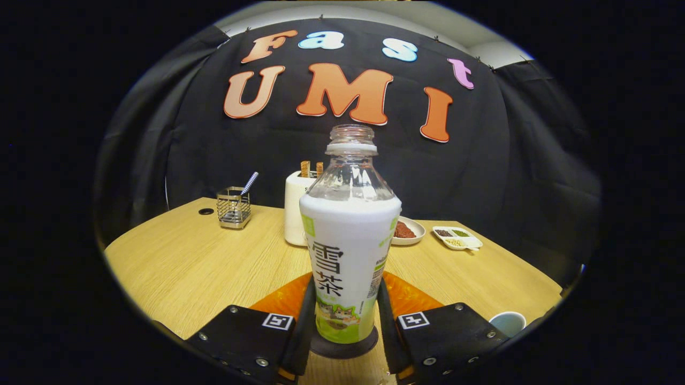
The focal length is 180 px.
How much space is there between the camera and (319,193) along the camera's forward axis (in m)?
0.088

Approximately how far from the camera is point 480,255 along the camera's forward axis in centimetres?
35.6

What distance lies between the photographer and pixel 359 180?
0.293 feet

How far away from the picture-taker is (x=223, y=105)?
0.520m

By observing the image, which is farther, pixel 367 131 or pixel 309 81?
pixel 309 81

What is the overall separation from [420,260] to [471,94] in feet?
3.295

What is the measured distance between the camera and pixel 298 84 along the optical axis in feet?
1.716

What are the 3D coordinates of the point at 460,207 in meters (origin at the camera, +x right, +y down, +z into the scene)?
(0.559, 0.046, 0.735)

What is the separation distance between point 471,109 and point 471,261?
2.786ft

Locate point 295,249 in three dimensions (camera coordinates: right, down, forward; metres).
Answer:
(-0.100, 0.112, 0.318)

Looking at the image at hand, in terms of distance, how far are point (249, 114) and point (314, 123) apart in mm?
284

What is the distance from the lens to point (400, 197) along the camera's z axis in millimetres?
674

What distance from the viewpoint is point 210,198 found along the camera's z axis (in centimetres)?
62.8

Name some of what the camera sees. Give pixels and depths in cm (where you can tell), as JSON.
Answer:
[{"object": "pale cup", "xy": [509, 322]}, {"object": "uncapped bottle", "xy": [348, 236], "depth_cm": 8.2}, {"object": "dark round coaster", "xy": [343, 351]}, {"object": "orange mat", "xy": [410, 296], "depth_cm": 9.7}, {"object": "divided dish", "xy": [458, 238], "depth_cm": 44.6}, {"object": "white toaster", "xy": [296, 208]}]

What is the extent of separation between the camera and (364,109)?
566 millimetres

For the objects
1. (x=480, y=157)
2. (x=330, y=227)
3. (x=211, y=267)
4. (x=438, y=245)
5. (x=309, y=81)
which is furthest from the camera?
(x=480, y=157)

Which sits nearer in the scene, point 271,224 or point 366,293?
point 366,293

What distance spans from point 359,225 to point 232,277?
0.262 m
